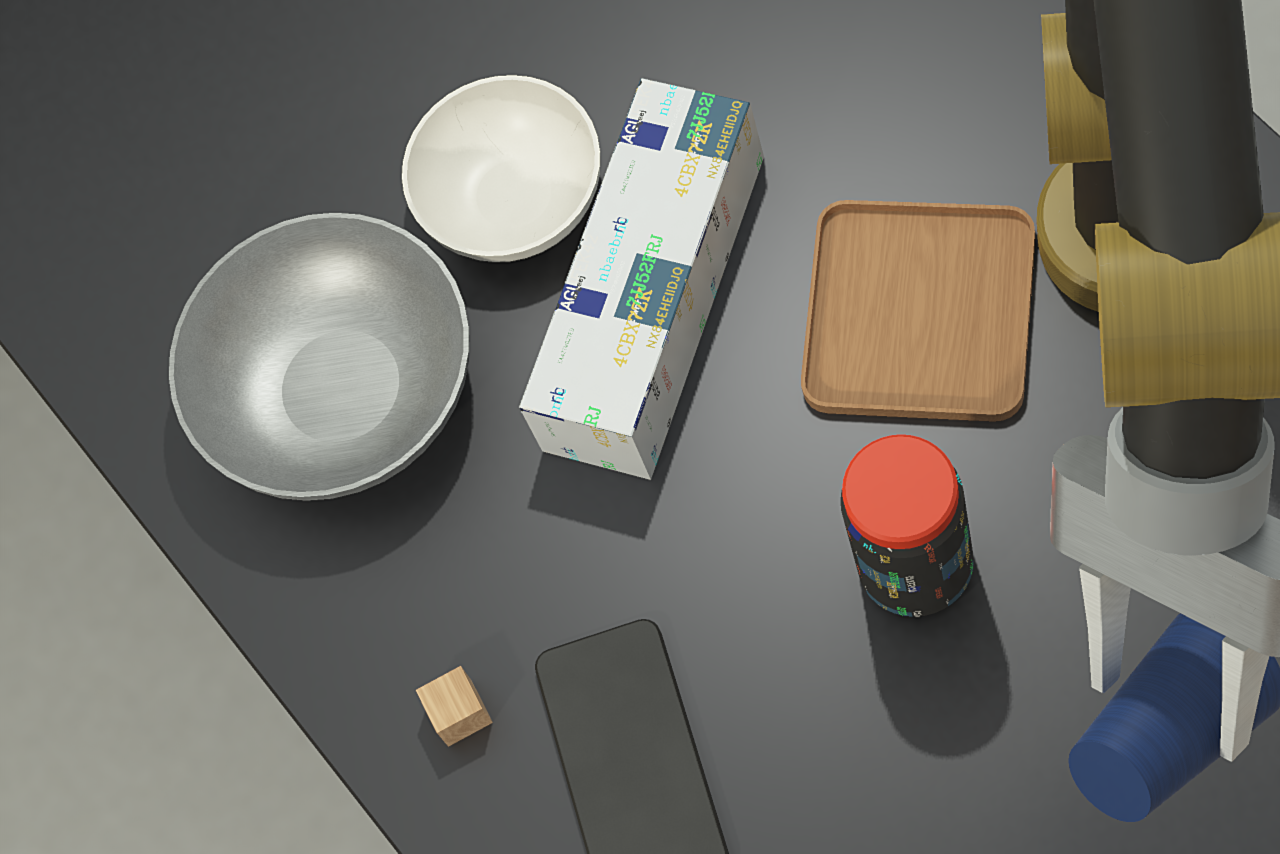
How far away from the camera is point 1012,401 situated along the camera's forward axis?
5.275 ft

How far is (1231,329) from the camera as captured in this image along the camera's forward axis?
115.0 cm

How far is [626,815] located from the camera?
1547mm

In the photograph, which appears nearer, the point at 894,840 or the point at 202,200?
the point at 894,840

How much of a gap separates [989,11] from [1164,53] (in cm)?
57.8

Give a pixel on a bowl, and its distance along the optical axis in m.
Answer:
(320,356), 1.690 m

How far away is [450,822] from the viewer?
1.571 meters

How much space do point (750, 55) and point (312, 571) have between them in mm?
419

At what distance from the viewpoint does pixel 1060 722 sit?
153.6cm

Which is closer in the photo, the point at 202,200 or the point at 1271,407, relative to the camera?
the point at 1271,407

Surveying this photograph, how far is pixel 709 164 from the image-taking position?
162.0cm

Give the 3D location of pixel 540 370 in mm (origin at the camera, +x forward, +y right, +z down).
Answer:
(1588, -57, -32)

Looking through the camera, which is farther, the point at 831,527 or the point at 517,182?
the point at 517,182

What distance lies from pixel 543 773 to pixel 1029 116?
492 millimetres

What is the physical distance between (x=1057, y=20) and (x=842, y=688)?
0.391 m

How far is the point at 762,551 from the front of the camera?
1.601m

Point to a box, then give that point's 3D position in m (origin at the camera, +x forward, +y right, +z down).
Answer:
[644, 279], at (1.599, 0.003, -0.085)

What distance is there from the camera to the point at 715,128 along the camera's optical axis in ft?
5.343

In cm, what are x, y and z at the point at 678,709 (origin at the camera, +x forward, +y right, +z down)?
(156.6, 2.2, 15.9)
